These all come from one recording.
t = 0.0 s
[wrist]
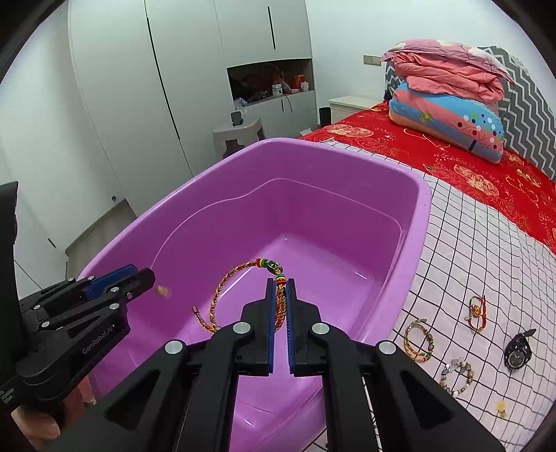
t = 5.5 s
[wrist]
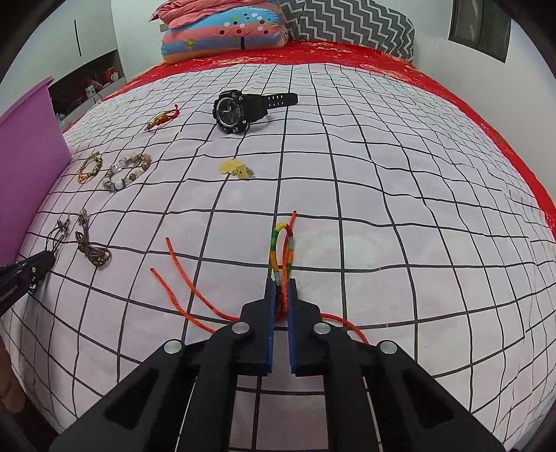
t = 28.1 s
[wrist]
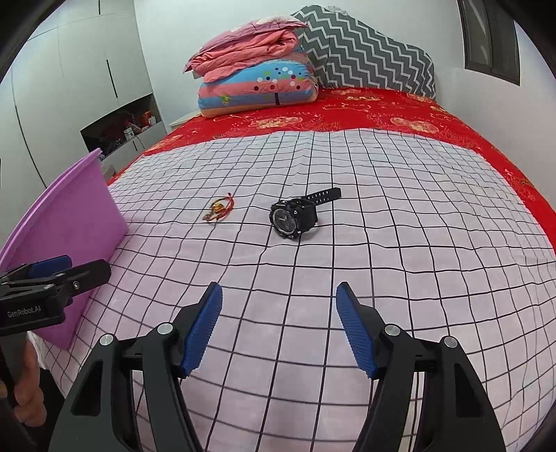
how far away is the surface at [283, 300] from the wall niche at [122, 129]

Approximately 2.531 metres

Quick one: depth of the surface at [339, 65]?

Approximately 1.143 metres

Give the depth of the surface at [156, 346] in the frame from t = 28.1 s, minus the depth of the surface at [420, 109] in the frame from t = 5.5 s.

-0.253 metres

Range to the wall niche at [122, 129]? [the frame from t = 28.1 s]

Approximately 1.625 metres

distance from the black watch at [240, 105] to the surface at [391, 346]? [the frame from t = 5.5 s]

Approximately 0.247 metres

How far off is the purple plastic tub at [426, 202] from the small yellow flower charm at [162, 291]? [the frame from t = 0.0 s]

Approximately 0.324 metres

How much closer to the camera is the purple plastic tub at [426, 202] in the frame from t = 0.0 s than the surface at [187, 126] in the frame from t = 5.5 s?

0.077 metres

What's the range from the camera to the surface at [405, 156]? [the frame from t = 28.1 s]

Approximately 0.441 metres

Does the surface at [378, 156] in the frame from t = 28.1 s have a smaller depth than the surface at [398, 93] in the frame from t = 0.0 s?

Yes

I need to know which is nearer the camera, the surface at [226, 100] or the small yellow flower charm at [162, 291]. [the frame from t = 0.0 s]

The small yellow flower charm at [162, 291]

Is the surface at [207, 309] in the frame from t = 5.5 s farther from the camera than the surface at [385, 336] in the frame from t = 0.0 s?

Yes

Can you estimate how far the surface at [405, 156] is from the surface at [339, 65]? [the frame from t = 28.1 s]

Approximately 1.275 metres

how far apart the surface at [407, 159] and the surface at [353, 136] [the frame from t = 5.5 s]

Approximately 0.069 metres

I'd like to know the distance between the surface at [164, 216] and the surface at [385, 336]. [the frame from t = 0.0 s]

Approximately 0.244 metres

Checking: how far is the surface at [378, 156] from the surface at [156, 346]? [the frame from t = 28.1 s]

Approximately 0.535 metres

